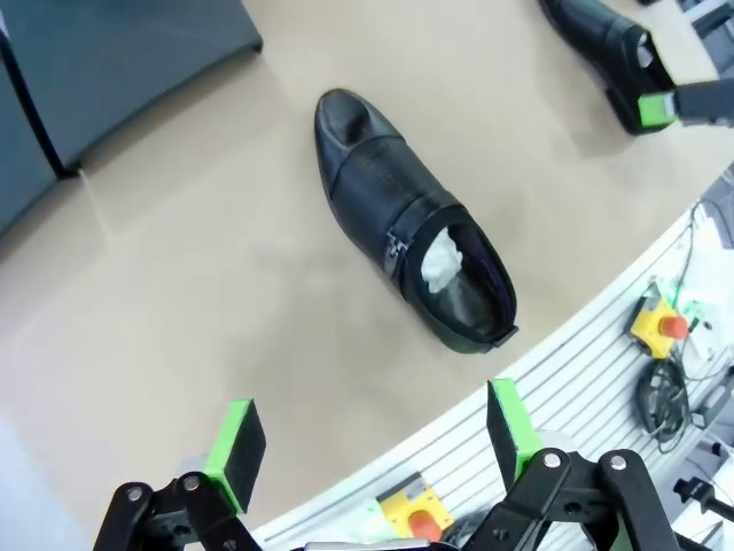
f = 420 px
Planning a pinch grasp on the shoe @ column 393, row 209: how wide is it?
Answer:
Around 8.7 centimeters
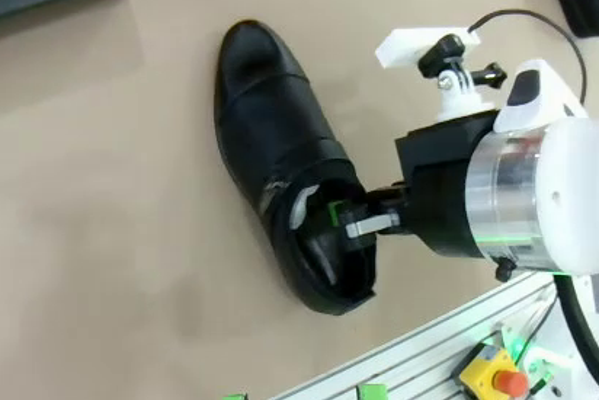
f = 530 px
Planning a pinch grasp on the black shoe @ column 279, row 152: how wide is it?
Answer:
Around 9.3 centimeters
